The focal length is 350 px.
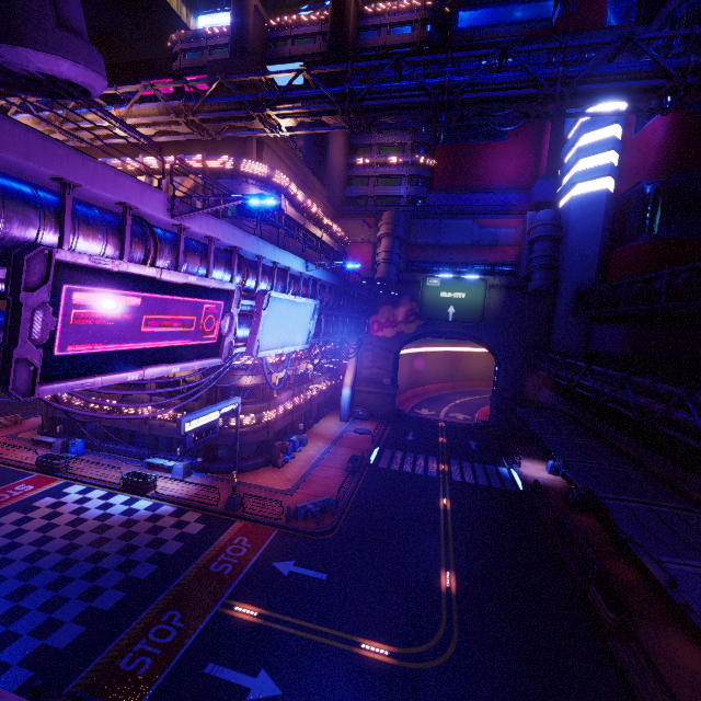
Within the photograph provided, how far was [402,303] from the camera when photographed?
43875 mm

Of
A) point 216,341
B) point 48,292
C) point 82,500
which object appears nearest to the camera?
point 48,292

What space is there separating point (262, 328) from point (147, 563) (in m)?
13.2

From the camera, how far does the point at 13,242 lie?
698 centimetres

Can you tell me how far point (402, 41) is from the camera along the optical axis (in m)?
50.6

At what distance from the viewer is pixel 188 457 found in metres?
27.7

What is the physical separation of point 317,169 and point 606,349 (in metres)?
36.7

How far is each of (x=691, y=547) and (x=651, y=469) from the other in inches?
324

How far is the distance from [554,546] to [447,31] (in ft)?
217

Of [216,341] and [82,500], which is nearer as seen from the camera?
[216,341]

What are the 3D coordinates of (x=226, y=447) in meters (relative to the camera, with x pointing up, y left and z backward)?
(-7.60, 9.74, -27.47)

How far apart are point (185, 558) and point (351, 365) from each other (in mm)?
28792

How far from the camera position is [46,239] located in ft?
24.4

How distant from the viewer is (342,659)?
1323cm

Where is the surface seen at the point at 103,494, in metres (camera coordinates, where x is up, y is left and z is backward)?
(-9.56, 16.39, -23.27)

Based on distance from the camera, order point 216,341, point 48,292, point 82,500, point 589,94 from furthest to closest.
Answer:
point 82,500
point 589,94
point 216,341
point 48,292

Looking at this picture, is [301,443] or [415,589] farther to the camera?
[301,443]

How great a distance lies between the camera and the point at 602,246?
35.6 m

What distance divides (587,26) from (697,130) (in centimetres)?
2541

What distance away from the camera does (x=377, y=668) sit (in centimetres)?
1300

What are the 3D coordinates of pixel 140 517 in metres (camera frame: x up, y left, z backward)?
(-10.05, 12.61, -21.08)

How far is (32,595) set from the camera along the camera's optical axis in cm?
1507

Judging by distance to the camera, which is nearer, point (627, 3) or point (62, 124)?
point (62, 124)
